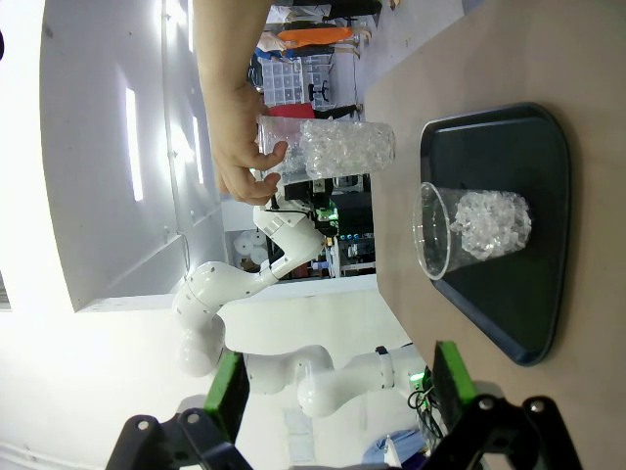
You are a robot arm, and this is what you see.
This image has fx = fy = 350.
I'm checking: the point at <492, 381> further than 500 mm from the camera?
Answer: nope
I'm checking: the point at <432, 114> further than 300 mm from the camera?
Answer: yep
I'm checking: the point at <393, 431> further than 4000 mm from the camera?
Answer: nope
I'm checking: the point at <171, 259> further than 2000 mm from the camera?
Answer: yep
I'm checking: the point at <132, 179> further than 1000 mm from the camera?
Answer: yep
